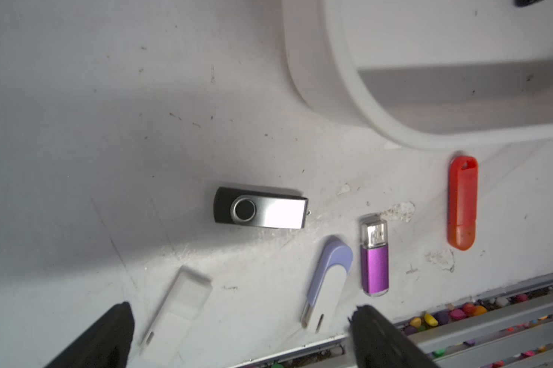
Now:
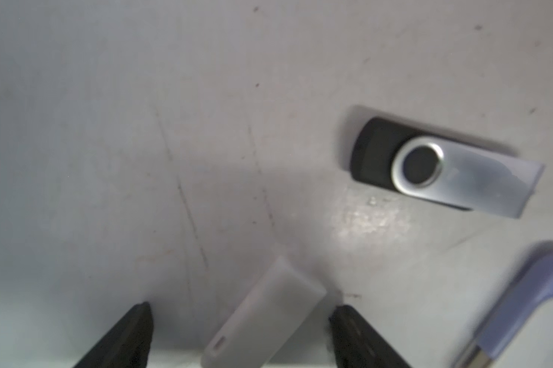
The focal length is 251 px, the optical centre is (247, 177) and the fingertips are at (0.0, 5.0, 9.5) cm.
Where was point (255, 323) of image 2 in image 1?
[172, 318]
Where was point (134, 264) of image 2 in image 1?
[85, 296]
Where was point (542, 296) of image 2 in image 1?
[327, 266]
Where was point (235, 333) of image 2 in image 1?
[159, 328]
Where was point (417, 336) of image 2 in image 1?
[275, 304]
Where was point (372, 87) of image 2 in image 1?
[218, 170]
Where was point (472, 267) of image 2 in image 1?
[296, 258]
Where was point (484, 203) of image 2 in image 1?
[283, 223]
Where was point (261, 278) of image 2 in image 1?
[171, 288]
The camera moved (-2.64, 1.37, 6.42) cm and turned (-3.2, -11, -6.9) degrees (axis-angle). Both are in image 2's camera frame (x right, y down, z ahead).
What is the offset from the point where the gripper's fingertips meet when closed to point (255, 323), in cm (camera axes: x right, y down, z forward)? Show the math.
Match in image 1: (172, 318)
Lens distortion: small
With the camera's turn undone = (172, 318) rotated by (3.2, 11, 6.9) degrees = (209, 288)
Disparity in x = 209 - 255 = -46 px
Pixels from centre = 209 - 247 = -38 px
Depth = (focal length · move right - pixels from centre · move ahead) / disparity = (251 · (-2.64) - (-38) · 6.42) / (-46) = (-662.64 - (-243.96)) / (-46) = -418.68 / (-46) = 9.1 cm
Right of the camera ≈ 0.3 cm
Down from the camera ≈ 5.0 cm
Offset = (right, down, depth) - fingertips = (0.3, 5.0, 9.1) - (0.0, 5.0, 9.5) = (0.3, 0.0, -0.4) cm
Between the fingers? yes
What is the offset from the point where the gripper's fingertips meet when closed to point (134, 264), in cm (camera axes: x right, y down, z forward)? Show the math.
Match in image 1: (85, 296)
Lens distortion: small, but non-square pixels can throw off triangulation
Depth by eye ≈ 9.2 cm
Right of the camera ≈ -4.2 cm
Down from the camera ≈ 3.0 cm
Offset = (right, down, depth) - fingertips = (-4.2, 3.0, 9.2) - (0.0, 5.0, 9.5) = (-4.2, -2.0, -0.3) cm
Between the fingers? no
